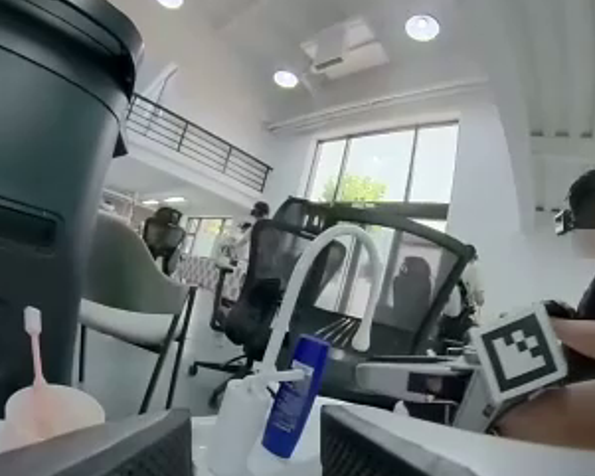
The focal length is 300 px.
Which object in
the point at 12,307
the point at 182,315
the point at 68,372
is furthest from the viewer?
the point at 182,315

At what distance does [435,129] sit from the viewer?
5136mm

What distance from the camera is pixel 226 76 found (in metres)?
5.739

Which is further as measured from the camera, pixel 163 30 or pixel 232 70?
pixel 232 70

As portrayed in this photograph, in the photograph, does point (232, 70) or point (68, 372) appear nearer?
point (68, 372)

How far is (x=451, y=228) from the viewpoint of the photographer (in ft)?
14.561

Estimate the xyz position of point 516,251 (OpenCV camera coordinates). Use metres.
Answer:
(2.873, 0.132, 3.536)

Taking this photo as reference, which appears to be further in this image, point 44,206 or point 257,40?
point 257,40

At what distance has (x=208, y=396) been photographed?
1441 millimetres

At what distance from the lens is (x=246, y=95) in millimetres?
6239

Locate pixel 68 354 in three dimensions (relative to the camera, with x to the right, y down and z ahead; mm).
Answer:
(-371, 188, 379)

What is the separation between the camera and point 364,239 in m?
0.421

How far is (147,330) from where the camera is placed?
862 millimetres

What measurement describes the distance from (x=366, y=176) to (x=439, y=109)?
72.65 inches

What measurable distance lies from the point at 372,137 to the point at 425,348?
576.3cm

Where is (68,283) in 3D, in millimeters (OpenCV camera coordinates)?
(-336, 63, 360)

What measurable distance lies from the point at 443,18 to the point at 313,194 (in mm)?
4162

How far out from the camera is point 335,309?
938mm

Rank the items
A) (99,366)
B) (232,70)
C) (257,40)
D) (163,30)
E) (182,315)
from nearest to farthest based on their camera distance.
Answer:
(182,315)
(99,366)
(163,30)
(257,40)
(232,70)

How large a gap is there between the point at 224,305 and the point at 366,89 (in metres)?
5.293

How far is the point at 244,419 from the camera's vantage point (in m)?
0.300

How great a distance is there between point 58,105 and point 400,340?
3.459 ft

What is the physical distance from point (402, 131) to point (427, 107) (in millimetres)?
729
